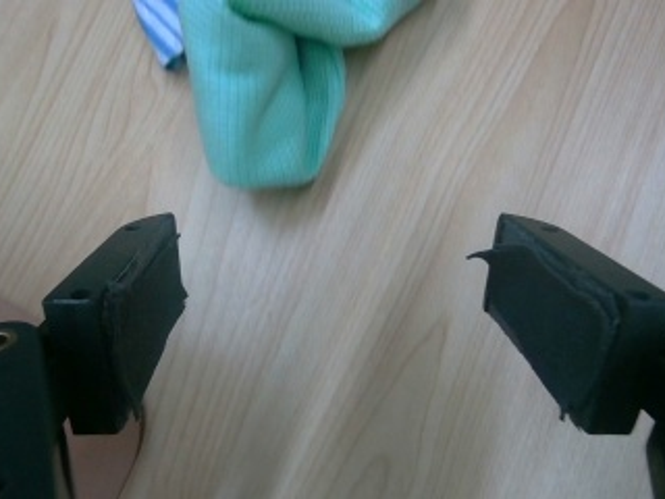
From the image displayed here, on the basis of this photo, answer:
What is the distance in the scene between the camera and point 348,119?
18.1 cm

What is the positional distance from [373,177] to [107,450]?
5.23 inches

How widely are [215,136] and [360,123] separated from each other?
0.059m

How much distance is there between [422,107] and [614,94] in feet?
0.217

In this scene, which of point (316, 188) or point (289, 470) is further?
point (316, 188)

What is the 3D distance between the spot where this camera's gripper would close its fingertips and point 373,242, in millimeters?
57

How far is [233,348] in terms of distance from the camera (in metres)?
0.167

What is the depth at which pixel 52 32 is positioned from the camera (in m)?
0.220

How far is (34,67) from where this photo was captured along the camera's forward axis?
21.7 centimetres

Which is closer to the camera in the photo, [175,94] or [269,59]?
[269,59]

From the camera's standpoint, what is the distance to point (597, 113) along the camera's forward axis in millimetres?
166

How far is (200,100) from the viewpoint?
150 mm

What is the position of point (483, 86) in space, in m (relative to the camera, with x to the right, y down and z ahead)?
(0.057, -0.062, 0.175)

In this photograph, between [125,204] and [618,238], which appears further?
[125,204]

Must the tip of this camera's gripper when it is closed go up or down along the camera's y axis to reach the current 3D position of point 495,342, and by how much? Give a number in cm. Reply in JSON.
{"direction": "down", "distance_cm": 2.3}

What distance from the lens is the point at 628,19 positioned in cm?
17.2

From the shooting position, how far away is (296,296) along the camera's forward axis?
0.550 ft

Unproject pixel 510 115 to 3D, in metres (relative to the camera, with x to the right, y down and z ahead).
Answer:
(0.065, -0.050, 0.171)

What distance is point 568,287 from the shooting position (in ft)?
0.261

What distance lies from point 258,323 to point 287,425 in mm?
38

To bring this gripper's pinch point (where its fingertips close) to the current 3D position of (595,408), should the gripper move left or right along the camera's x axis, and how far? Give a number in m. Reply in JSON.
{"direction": "right", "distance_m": 0.041}

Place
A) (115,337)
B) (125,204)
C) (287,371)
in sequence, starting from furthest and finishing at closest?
(125,204), (287,371), (115,337)

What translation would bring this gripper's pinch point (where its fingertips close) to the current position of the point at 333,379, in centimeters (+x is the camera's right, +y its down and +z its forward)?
(-0.2, 3.8, 4.5)

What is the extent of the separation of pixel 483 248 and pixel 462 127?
0.047m

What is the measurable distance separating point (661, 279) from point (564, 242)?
3.47 inches

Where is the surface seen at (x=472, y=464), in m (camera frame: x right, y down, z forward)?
(0.044, 0.069, 0.146)

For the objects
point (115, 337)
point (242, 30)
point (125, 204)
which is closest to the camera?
point (115, 337)
